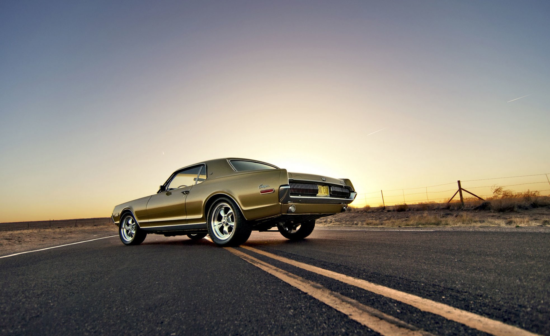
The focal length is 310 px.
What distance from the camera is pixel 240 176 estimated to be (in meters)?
5.52

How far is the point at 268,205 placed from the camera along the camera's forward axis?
16.4 feet

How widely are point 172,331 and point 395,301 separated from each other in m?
1.29

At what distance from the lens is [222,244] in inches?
221

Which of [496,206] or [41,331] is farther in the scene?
[496,206]

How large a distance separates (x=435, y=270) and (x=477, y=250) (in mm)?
1508

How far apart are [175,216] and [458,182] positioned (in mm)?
18631

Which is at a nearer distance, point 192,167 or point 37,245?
point 192,167

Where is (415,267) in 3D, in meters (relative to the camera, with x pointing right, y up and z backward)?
(1.32, -0.94, -2.91)

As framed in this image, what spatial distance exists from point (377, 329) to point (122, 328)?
4.59 feet

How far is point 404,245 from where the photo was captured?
4656mm

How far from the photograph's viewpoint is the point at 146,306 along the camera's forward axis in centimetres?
216

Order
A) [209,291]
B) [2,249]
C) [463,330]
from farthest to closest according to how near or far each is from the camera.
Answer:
[2,249], [209,291], [463,330]

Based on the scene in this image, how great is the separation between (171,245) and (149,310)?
207 inches

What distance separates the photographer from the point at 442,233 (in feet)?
20.7

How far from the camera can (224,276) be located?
119 inches

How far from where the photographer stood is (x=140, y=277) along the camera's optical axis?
325cm

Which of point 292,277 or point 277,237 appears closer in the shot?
point 292,277

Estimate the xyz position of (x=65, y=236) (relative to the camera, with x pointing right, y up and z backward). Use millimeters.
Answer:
(-12279, -4033, -18094)

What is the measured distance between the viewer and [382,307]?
1.74m

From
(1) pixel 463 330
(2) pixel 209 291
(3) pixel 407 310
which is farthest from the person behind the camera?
(2) pixel 209 291

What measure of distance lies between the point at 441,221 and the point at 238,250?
389 inches

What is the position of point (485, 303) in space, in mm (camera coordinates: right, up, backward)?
(1196, -770, -1750)
